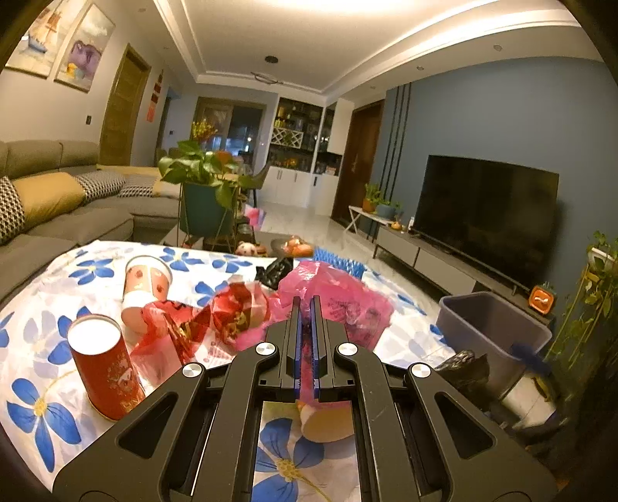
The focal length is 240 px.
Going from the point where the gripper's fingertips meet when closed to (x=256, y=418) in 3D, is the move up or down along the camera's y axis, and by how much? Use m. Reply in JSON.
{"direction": "down", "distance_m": 0.017}

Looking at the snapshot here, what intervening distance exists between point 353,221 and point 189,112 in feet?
12.669

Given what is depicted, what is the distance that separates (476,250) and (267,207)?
11.180 feet

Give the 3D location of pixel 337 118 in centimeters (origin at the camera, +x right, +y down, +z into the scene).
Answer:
(58.8, -248.1, 402.5)

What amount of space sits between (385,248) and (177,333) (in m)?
2.332

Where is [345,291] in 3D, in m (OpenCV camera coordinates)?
(0.023, 0.025, 0.133)

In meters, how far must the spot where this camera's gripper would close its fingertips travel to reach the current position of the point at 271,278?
0.190

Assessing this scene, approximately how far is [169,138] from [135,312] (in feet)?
16.400

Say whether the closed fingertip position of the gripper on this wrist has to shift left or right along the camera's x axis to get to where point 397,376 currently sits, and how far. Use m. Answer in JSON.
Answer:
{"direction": "right", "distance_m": 0.034}

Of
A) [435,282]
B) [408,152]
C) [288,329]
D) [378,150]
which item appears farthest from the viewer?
[378,150]

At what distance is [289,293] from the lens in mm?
130

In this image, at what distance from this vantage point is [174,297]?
297mm

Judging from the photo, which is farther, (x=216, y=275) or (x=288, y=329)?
(x=216, y=275)

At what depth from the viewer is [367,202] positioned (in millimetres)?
2851

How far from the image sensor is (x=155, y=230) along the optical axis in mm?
1318

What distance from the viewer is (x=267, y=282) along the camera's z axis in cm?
31.0

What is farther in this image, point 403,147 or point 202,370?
point 403,147

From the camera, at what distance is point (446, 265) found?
1.548 metres

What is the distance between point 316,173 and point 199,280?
4.588 m

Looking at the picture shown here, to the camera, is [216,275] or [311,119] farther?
[311,119]

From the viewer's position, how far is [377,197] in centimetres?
285.7

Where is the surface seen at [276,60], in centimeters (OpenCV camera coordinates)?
(-48.4, -301.2, 289.1)

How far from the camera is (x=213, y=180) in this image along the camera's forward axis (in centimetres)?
56.0

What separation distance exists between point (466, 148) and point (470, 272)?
3.930 feet

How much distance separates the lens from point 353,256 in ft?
8.057

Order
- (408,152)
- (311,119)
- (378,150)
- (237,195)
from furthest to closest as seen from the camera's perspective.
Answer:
(311,119) > (378,150) > (408,152) > (237,195)

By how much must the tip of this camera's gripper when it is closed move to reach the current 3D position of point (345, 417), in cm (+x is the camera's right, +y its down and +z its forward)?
(2.8, 8.5, 0.3)
